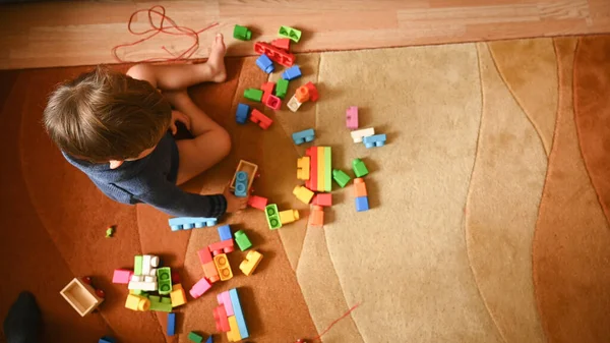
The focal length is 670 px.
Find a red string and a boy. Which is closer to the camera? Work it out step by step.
Red string: pixel (161, 30), depth ≈ 203.8 cm
Boy: pixel (141, 135), depth ≈ 145.6 cm
Compare the depths: 145.6 < 203.8
Closer: boy
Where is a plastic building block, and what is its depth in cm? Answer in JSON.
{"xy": [191, 223], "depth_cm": 190.3}
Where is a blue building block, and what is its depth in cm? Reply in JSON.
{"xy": [238, 313], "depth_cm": 187.7}
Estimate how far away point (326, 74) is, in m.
2.014
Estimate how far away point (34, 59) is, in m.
2.006
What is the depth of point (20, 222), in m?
1.929
